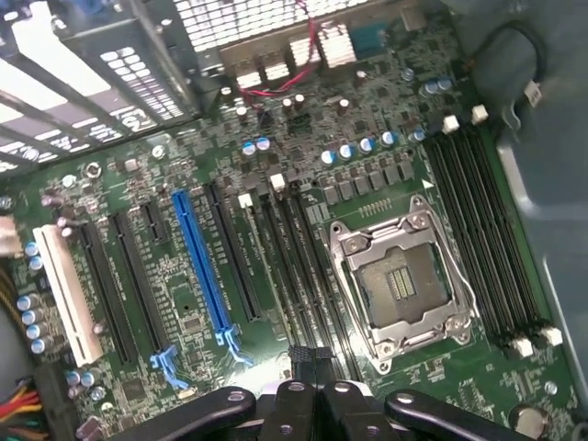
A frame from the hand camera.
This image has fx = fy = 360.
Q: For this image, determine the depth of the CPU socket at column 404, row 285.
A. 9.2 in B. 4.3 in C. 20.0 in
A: A
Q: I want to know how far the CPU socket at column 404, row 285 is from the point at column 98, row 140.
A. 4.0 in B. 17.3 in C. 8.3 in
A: C
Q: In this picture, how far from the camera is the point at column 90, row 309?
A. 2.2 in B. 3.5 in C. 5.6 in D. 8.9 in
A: D
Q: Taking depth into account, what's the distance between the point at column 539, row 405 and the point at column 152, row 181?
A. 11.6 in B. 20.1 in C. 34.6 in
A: A
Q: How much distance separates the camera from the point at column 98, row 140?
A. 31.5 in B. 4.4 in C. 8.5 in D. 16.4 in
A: C
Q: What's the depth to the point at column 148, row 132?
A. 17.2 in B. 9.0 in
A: B
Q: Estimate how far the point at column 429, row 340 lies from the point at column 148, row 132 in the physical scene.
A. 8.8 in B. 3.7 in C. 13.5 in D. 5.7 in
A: A
